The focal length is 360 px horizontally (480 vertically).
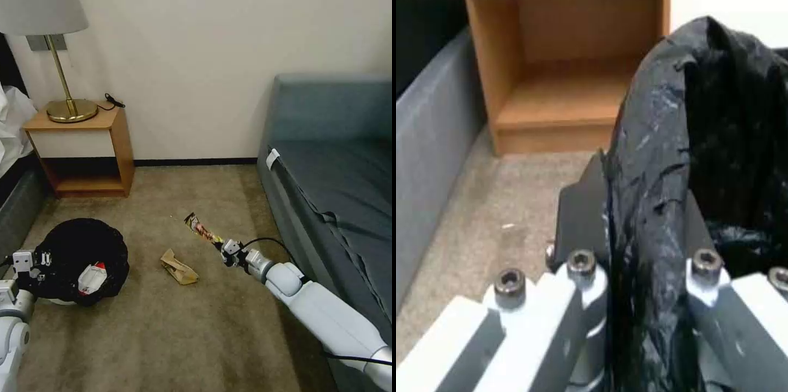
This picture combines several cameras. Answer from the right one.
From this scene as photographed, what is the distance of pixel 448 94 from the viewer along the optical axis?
2.449 ft

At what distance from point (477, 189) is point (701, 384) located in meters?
0.731

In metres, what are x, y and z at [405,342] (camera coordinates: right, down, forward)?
(-0.275, 0.162, 0.526)

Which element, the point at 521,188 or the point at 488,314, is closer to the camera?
the point at 488,314

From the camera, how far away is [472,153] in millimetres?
864

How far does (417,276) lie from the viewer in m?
0.607

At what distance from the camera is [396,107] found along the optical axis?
2.004 feet

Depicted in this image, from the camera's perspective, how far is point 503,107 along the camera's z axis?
2.815 feet

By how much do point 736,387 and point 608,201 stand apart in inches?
2.12

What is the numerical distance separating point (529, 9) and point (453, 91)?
343 mm

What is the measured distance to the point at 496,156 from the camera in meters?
0.848

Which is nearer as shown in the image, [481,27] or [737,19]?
[481,27]

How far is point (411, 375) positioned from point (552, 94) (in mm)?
848

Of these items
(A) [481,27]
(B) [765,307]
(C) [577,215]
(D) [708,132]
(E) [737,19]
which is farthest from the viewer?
(E) [737,19]

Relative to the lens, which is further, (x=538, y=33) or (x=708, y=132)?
(x=538, y=33)

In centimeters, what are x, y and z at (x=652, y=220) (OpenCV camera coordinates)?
(1.7, 0.5, 10.3)

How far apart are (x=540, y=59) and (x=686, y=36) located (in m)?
0.952

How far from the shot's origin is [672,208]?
10.4 cm

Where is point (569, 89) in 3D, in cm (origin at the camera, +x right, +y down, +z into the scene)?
(-5.7, -20.2, 89.5)

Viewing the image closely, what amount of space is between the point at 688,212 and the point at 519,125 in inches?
29.04

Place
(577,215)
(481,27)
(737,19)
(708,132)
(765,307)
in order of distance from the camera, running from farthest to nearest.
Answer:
(737,19) → (481,27) → (708,132) → (577,215) → (765,307)

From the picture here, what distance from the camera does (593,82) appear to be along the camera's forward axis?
35.76 inches

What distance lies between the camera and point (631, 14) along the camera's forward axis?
3.207 feet
